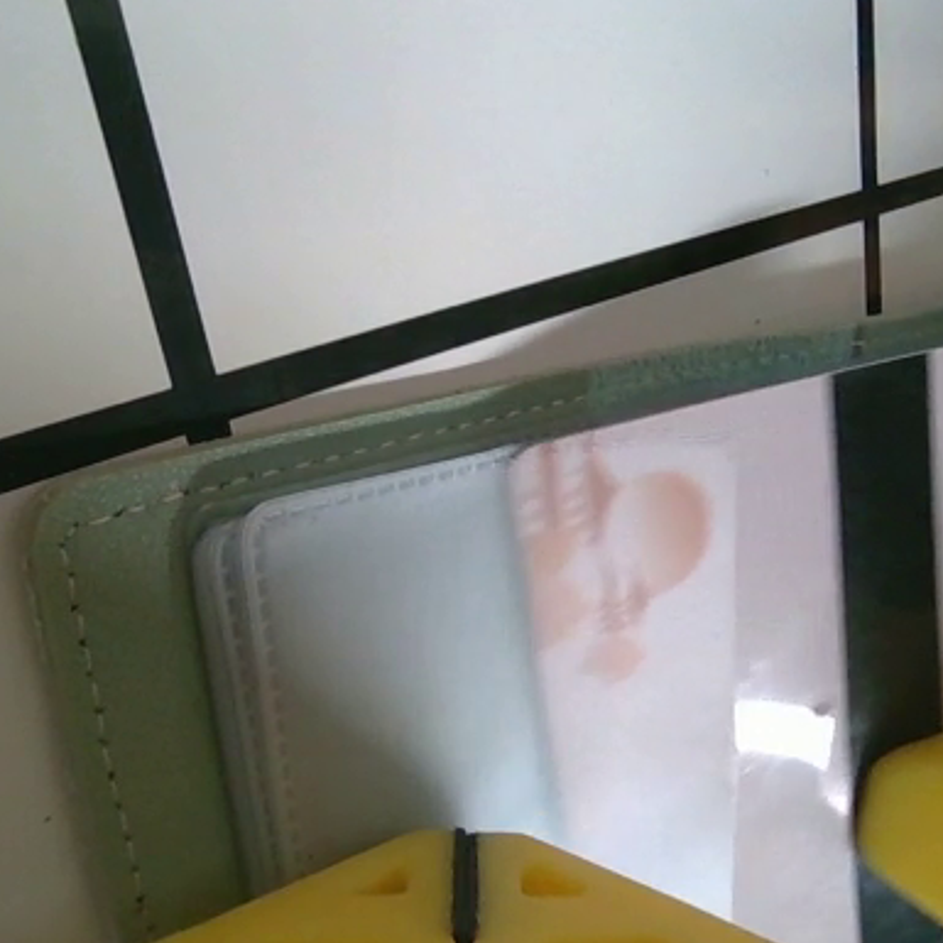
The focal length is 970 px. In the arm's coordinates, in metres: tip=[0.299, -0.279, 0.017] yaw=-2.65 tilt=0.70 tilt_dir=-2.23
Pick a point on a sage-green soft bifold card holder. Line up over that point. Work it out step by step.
Sage-green soft bifold card holder: at (116, 544)
Where the gripper would land: (398, 832)
Gap right in the picture ≈ -0.029 m
Gap up in the picture ≈ 0.036 m
Picture right, in the arm's axes = (cos(yaw), sin(yaw)) = (cos(-2.65), sin(-2.65)) = (-0.882, -0.472)
Picture up, in the arm's axes = (-sin(yaw), cos(yaw)) = (0.472, -0.882)
Move = gap right × picture right + gap up × picture up = -0.029 × (-0.882, -0.472) + 0.036 × (0.472, -0.882) = (0.043, -0.018) m
Goal = tip + move = (0.299, -0.279) + (0.043, -0.018) = (0.342, -0.297) m
Distance to move = √(0.043² + (-0.018)²) = 0.047 m
Lined up to begin with (within 0.02 m)? 0.047 ≥ 0.02, so no
